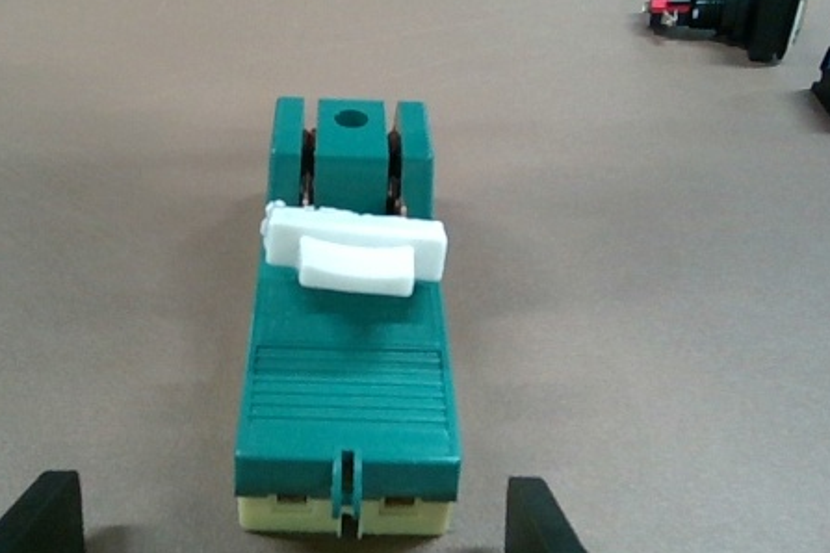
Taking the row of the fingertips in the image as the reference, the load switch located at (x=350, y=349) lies above it.
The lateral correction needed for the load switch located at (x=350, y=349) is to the right.
